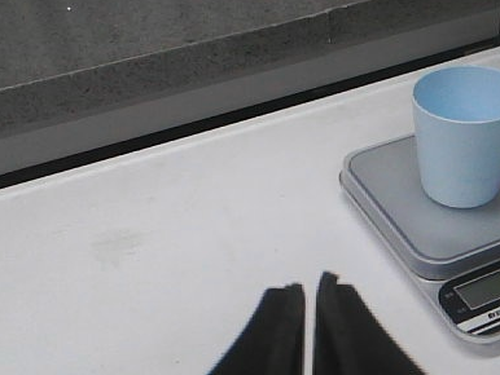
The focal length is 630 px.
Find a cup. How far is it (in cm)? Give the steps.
Location: (468, 109)
Endpoints: (469, 66), (469, 207)
Size in pixels = 207 - 66 = 141 px
Actual size: about 10.0 cm
Depth = focal length * actual size / size in pixels = 630 * 10.0 / 141 = 44.7 cm
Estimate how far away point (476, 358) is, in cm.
40.2
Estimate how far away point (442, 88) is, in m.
0.457
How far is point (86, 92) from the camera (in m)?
0.569
